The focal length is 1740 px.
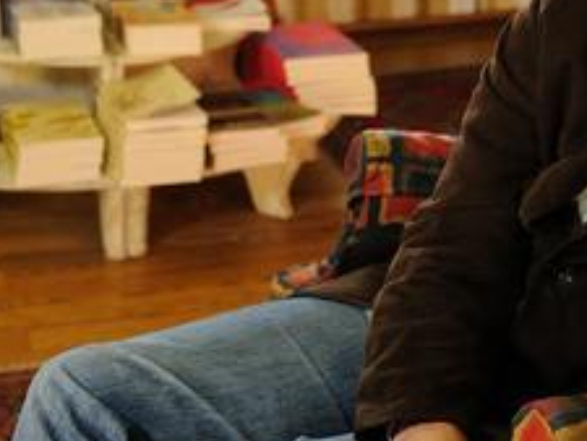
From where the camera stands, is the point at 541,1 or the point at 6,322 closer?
the point at 541,1

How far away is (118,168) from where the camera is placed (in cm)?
337

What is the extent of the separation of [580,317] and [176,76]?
6.15ft

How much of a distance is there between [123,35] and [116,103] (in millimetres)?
134

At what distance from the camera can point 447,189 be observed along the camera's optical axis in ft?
5.89

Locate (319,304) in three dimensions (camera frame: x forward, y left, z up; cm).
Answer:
(188, -3, -9)

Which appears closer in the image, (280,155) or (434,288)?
(434,288)

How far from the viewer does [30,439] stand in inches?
68.6

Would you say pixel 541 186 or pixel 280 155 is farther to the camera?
pixel 280 155

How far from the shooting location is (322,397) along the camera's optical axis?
5.86 ft

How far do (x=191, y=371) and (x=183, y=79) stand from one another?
1.74 meters

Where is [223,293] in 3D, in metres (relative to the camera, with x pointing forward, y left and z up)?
(3.29, 0.13, -0.14)

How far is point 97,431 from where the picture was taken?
1725mm

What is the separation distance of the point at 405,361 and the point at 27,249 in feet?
6.33

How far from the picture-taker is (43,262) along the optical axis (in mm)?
3422

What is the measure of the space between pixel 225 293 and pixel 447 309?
1.61m

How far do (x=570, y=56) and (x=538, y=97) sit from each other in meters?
0.05

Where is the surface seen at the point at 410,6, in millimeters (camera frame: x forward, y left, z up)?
(4834, -327, 596)

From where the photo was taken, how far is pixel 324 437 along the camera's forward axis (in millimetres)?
1783

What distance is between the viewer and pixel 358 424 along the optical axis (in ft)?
5.39

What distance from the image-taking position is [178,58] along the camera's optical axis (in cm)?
357
